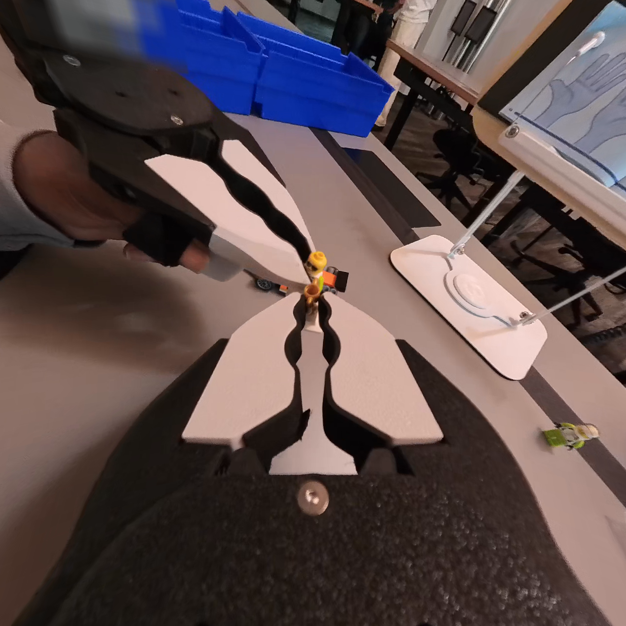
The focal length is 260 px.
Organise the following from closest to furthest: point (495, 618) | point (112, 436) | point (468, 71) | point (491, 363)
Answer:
point (495, 618)
point (112, 436)
point (491, 363)
point (468, 71)

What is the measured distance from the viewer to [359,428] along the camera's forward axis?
0.067m

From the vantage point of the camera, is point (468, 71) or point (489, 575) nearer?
point (489, 575)

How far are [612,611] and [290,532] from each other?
0.340 m

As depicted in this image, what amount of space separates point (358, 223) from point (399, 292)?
0.134m

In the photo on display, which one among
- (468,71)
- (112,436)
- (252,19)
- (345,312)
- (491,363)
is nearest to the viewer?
(345,312)

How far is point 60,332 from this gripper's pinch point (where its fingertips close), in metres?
0.193

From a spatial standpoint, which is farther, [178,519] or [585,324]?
[585,324]

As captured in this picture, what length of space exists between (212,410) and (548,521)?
31.8 centimetres

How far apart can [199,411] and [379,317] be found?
0.259 meters

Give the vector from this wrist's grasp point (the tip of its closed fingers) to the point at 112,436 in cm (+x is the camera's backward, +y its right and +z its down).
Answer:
(-2.4, -12.8, 8.7)

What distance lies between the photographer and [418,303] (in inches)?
13.39

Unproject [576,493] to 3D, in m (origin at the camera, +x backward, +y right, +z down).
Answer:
(-0.251, 0.252, 0.172)

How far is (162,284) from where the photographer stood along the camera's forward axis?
242mm

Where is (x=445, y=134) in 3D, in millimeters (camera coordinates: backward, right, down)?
(-1934, 978, -1312)

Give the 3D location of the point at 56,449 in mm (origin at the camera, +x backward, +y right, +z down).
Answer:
(-156, -152, 81)

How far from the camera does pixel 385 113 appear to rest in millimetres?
2884

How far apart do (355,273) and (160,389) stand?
9.60 inches

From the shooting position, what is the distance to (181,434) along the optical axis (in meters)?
0.064

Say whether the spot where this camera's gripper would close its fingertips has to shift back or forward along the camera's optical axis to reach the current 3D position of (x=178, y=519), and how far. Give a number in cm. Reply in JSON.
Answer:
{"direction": "back", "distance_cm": 9.8}

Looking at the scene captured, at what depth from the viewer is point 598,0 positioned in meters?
0.243

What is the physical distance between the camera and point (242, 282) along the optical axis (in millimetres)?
270

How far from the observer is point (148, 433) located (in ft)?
0.211

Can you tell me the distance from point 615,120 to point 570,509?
0.350m

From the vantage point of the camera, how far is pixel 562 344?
0.388 m

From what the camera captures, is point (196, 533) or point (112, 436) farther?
point (112, 436)

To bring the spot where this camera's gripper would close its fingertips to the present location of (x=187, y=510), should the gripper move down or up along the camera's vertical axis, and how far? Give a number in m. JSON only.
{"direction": "down", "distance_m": 0.044}
